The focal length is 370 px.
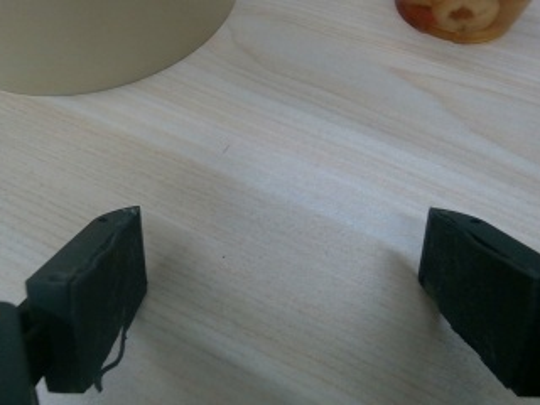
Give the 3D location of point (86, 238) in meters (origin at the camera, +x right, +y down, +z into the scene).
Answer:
(-0.036, 0.007, 0.070)

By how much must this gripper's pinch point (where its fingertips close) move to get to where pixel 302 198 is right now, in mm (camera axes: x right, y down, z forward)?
(8, -8, 3)

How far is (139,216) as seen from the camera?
0.277ft

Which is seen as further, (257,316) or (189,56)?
(189,56)

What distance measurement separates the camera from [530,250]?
68mm

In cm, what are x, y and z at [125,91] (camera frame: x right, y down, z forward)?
(-5.4, -4.1, 13.3)

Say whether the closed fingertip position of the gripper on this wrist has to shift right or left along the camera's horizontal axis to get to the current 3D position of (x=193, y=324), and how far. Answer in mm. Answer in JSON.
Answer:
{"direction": "left", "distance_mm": 23}

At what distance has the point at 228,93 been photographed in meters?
0.134

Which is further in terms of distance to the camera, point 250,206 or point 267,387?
point 250,206

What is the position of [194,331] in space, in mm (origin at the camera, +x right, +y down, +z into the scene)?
(-20, 34, 96)

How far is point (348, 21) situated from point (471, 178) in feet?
0.270

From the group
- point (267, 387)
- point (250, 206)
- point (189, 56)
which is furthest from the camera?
point (189, 56)

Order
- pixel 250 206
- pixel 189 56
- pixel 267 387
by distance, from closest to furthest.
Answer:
pixel 267 387 < pixel 250 206 < pixel 189 56

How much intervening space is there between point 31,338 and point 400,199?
0.102 m

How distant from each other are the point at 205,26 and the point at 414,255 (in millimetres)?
112

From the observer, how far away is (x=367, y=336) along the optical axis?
3.85 inches

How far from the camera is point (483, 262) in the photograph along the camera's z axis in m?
0.070

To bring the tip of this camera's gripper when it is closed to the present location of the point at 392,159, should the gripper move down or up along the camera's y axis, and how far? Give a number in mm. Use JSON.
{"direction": "up", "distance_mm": 21}

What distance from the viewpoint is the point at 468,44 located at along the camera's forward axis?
150 mm

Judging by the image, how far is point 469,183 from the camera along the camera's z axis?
0.396 feet

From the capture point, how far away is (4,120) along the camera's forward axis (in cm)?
12.5

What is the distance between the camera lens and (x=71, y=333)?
0.058 meters

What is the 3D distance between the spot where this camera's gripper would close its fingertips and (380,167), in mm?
39

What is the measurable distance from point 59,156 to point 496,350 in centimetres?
13.0

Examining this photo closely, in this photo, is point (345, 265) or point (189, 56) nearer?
point (345, 265)

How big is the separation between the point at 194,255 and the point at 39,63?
84 millimetres

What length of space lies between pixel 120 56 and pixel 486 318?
0.129 m
